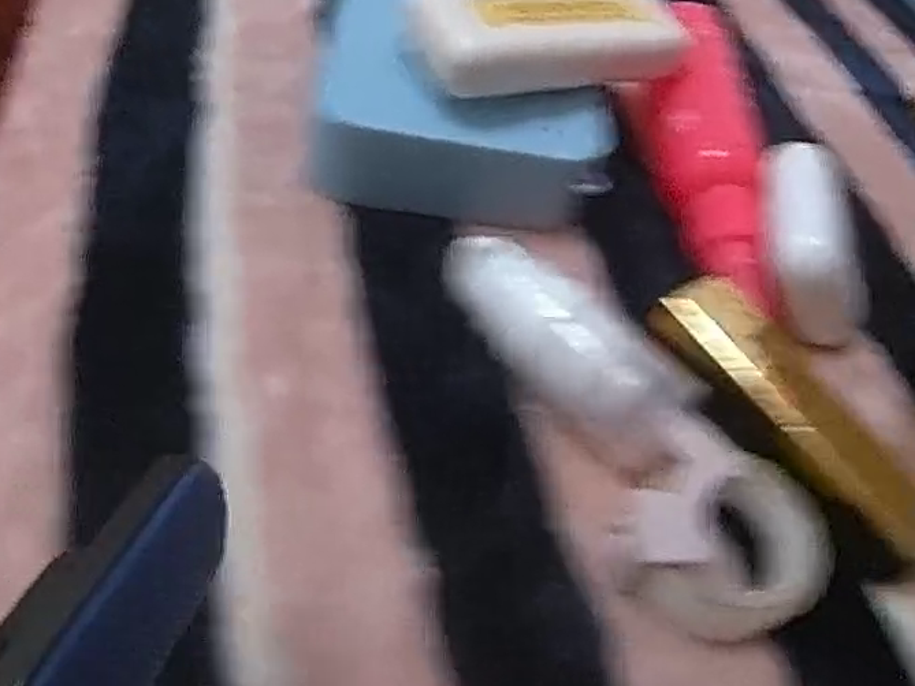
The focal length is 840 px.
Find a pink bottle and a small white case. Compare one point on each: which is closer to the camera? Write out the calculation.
Pink bottle: pixel (696, 141), depth ~ 24.4 cm
Small white case: pixel (813, 243), depth ~ 21.1 cm
Comparison: 21.1 < 24.4
Answer: small white case
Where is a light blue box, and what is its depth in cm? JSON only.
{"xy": [443, 127], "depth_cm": 21.1}
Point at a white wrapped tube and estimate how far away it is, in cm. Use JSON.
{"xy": [553, 339], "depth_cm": 18.4}
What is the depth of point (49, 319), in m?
0.166
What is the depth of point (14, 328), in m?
0.161
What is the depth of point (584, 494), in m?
0.176
